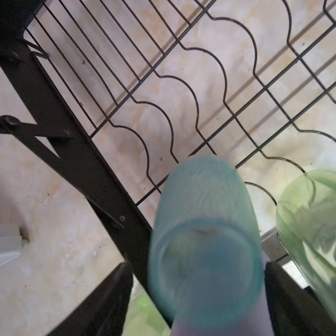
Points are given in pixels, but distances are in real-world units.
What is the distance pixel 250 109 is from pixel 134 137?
0.134 metres

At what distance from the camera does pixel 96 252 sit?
276 mm

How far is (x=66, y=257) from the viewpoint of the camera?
296mm

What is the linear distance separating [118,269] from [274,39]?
0.210 m

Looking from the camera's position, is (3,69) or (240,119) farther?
(3,69)

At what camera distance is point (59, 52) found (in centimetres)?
26.1

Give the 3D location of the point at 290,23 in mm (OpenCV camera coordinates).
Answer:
(111, -124, 156)

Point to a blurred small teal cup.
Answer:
[204, 232]

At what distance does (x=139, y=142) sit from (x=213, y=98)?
0.321 ft

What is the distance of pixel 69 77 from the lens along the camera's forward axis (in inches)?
10.13

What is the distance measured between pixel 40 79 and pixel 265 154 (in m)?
0.251

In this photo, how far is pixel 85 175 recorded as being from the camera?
0.190 metres

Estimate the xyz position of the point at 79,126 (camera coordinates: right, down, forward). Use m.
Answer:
(-0.092, -0.042, 0.222)

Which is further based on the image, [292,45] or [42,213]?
[42,213]

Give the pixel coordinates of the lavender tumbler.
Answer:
(222, 330)

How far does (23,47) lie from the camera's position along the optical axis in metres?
0.239

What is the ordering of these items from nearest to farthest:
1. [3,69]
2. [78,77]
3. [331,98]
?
[331,98]
[3,69]
[78,77]

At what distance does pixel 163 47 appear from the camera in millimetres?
204

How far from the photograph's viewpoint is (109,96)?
238 millimetres
